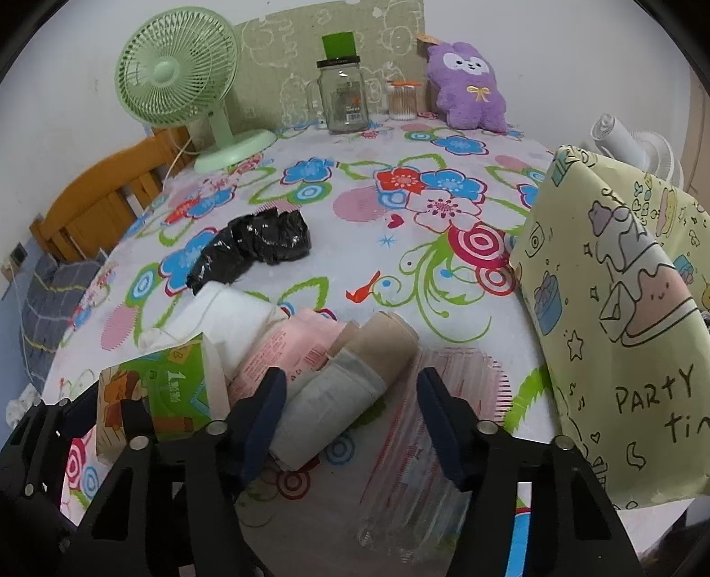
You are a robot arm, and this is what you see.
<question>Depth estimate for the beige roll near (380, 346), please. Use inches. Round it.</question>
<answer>5</answer>
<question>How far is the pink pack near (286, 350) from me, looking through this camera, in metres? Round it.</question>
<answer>0.15</answer>
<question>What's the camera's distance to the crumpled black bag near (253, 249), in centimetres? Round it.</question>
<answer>20</answer>
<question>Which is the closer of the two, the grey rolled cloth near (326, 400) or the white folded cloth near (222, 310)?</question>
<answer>grey rolled cloth</answer>
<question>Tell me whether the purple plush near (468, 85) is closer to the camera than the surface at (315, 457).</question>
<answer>No.</answer>
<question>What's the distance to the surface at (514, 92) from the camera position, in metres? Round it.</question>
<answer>0.44</answer>
